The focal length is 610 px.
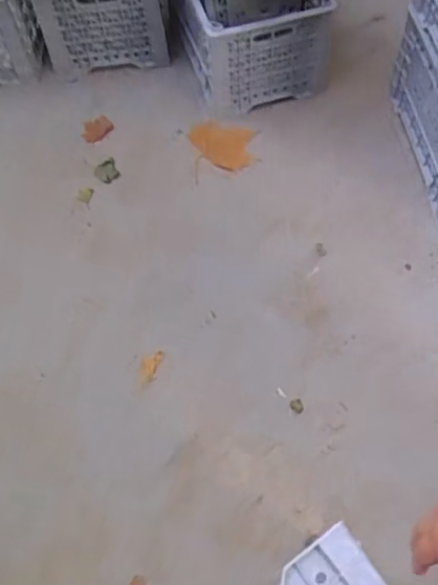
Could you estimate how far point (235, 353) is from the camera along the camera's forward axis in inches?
43.04

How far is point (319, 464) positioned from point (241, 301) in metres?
0.32

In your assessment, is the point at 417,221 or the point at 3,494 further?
the point at 417,221

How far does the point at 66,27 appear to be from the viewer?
136.4cm

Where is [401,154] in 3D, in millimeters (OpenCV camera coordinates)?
(399, -301, 1291)

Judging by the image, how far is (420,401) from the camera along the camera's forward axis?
41.08 inches

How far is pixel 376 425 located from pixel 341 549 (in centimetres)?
37.5

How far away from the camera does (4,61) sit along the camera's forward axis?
142.3 cm

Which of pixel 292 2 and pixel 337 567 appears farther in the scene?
pixel 292 2

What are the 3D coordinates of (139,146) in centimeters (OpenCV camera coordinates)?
(-17.5, -32.8, 134.9)

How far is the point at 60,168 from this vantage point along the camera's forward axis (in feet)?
4.29

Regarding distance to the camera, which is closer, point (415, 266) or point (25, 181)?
point (415, 266)

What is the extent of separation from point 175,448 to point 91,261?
0.41 meters

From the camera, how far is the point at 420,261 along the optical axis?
1.17m

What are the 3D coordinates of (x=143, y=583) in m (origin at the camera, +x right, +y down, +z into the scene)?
(-0.109, 0.421, 0.928)

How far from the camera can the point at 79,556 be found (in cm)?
95.0

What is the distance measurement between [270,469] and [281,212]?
0.50 meters

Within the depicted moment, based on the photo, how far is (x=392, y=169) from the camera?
127.4cm

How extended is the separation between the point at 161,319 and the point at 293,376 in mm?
265

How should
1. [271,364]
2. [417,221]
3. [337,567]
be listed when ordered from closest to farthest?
[337,567] < [271,364] < [417,221]

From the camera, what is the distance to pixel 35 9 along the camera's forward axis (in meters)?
1.34

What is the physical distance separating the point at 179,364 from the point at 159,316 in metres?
0.10

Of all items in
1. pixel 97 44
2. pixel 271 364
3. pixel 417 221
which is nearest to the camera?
pixel 271 364
